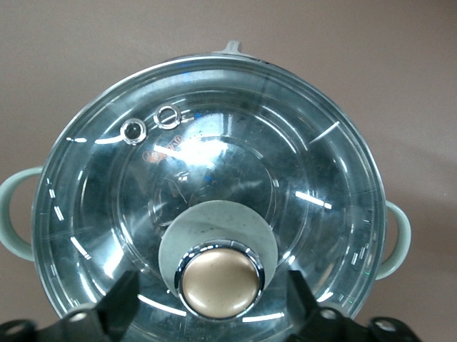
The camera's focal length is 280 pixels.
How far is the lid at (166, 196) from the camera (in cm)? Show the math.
Actual span ≈ 23.7 cm
Opposite edges: (36, 195), (383, 199)
Span in the image = √((383 - 36)² + (199 - 195)²) = 347 px
Depth = focal length × actual span / span in the image = 280 × 23.7 / 347 = 19.1 cm
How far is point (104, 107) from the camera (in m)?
0.176
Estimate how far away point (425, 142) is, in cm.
33.8
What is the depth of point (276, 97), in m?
0.186
